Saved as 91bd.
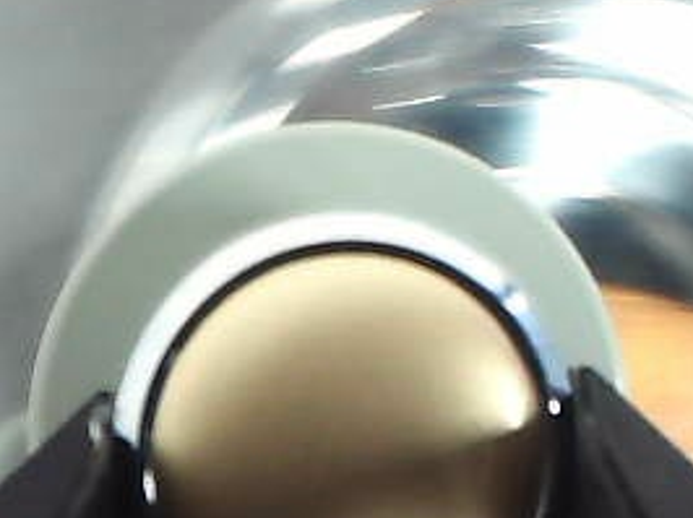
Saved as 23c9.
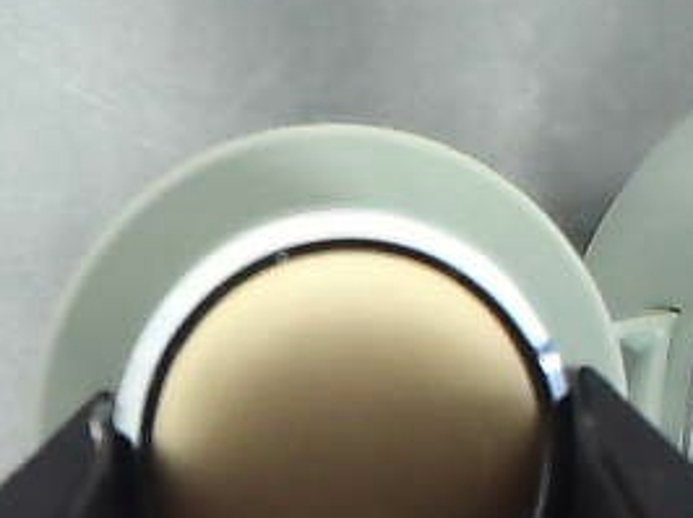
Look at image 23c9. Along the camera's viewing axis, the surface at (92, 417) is 116 mm out.
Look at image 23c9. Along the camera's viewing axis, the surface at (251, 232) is 115 mm out.
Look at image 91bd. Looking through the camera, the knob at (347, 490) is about 110 mm away.
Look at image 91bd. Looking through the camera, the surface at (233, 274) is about 112 mm away.
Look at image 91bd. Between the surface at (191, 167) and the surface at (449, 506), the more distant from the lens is the surface at (191, 167).
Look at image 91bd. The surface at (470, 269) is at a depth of 114 mm.
